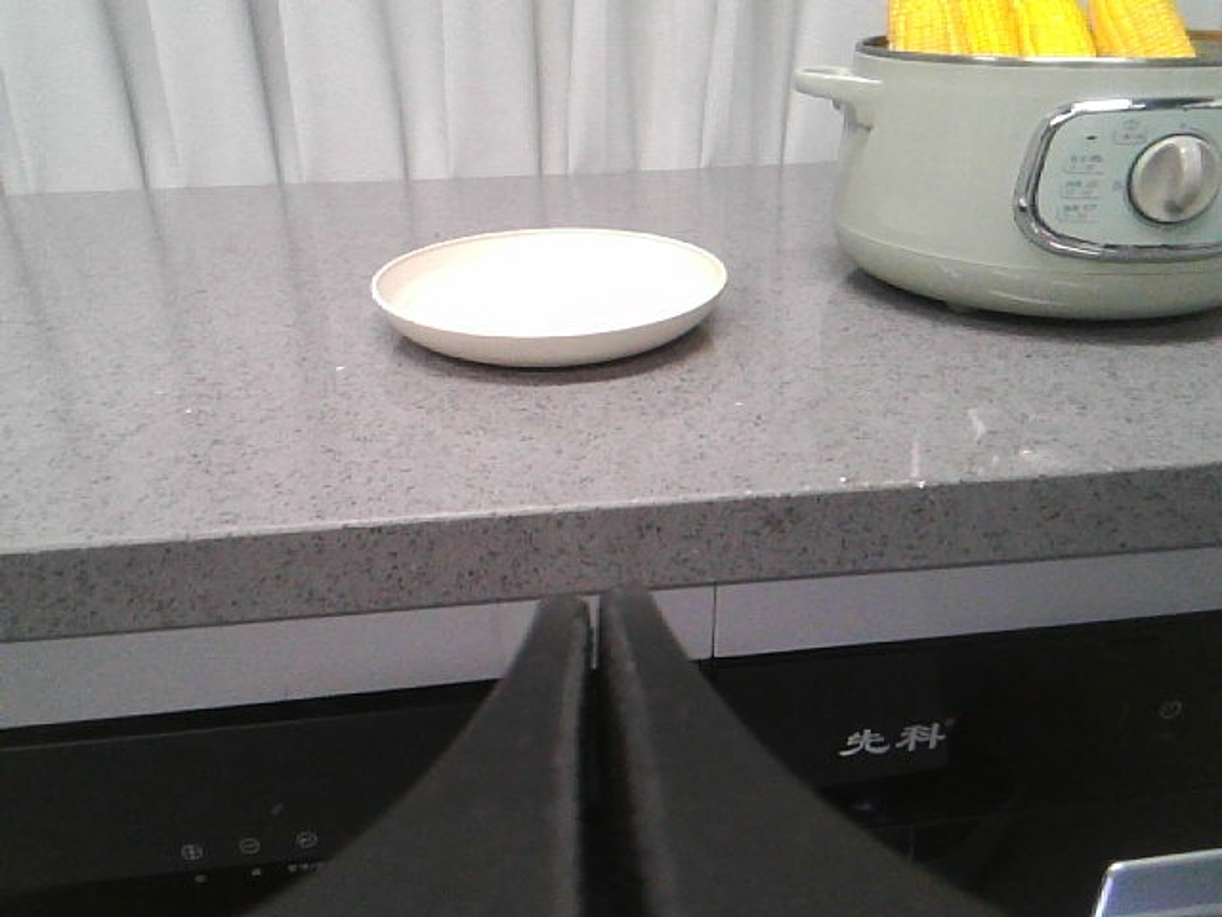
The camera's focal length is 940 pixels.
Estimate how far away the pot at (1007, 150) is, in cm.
45.9
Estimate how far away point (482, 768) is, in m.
0.077
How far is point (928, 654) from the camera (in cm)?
41.4
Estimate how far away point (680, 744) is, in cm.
8.1
